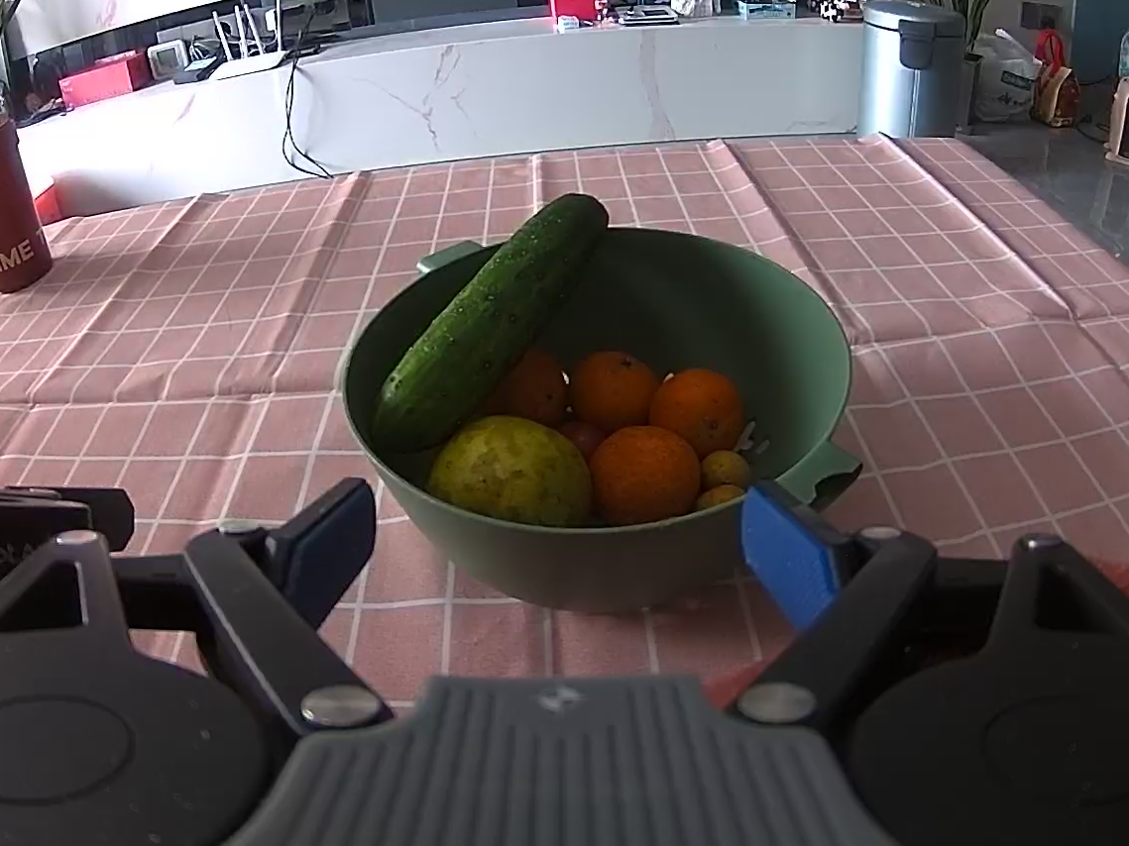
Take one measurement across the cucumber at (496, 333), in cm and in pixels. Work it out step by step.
Physical span ≈ 3.6 cm
Endpoints: (453, 299), (523, 354)
Apparent span = √((523 - 453)² + (354 - 299)²) = 89 px
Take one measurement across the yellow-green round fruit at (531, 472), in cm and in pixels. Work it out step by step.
Physical span ≈ 5.9 cm
Endpoints: (439, 453), (592, 486)
Apparent span = √((592 - 439)² + (486 - 453)²) = 157 px
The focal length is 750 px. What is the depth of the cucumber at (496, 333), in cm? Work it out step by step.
Depth = focal length × physical span / apparent span = 750 × 3.6 / 89 = 30.3 cm
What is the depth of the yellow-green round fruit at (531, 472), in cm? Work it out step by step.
Depth = focal length × physical span / apparent span = 750 × 5.9 / 157 = 28.2 cm
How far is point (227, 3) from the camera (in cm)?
183.4
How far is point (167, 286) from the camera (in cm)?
53.5
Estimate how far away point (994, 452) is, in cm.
32.1
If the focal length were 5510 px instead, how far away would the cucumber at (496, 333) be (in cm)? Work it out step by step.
Depth = focal length × physical span / apparent span = 5510 × 3.6 / 89 = 222.9 cm
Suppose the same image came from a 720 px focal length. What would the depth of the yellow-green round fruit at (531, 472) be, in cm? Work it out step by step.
Depth = focal length × physical span / apparent span = 720 × 5.9 / 157 = 27.1 cm
